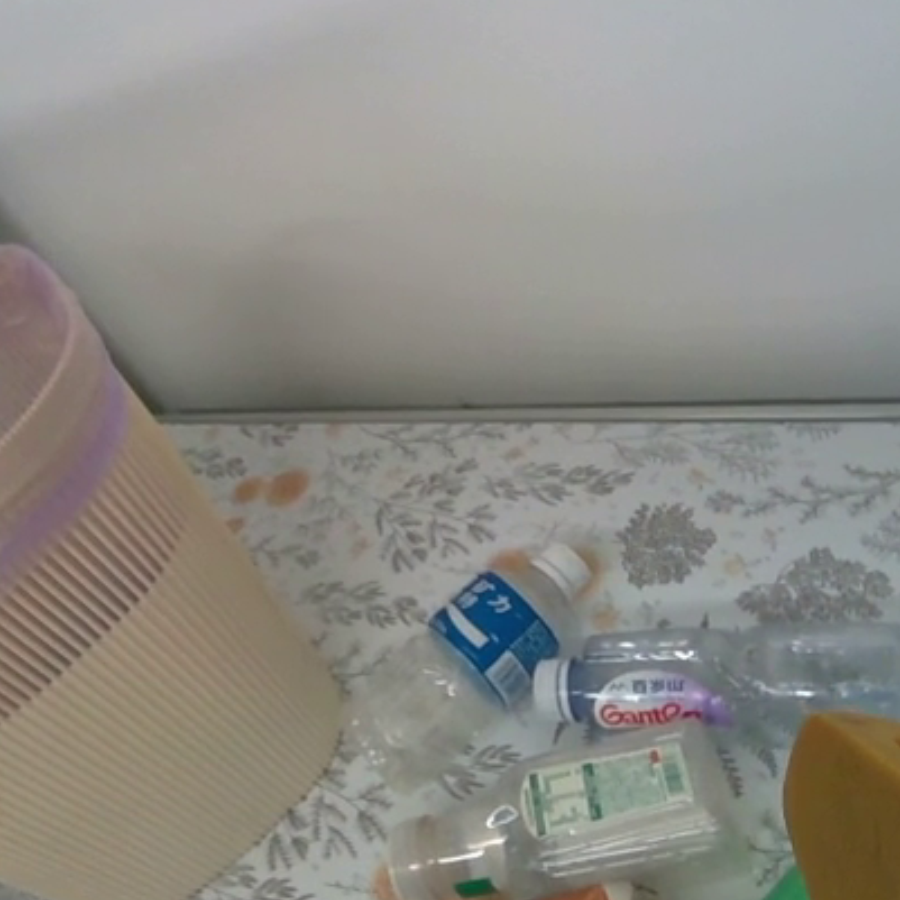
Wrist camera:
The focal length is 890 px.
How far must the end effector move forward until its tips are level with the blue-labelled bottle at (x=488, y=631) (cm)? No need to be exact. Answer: 31 cm along the approach axis.
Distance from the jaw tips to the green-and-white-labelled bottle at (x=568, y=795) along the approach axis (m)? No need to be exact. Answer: About 0.21 m, forward only.
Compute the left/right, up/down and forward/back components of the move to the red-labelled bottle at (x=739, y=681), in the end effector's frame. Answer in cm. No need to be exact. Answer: Using the gripper's own axes, the move from the fingertips to the red-labelled bottle at (x=739, y=681) is 17 cm right, 21 cm down and 25 cm forward.
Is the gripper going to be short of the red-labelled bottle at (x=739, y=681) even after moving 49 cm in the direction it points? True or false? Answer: False
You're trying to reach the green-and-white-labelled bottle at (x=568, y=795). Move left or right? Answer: The green-and-white-labelled bottle at (x=568, y=795)? right.
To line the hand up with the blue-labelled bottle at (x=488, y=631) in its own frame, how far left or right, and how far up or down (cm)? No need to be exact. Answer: The gripper should go 6 cm right and 23 cm down.
